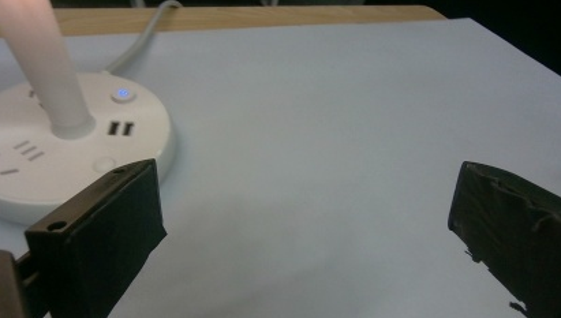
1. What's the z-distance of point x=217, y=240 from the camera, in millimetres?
189 millimetres.
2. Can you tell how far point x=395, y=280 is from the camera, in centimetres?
19.8 centimetres.
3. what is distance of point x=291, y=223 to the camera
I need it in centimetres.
20.8 centimetres.
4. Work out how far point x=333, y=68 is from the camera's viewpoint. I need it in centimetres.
35.1 centimetres.
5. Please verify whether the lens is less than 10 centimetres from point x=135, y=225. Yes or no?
Yes.
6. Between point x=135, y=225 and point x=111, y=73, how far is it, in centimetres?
21.9 centimetres.
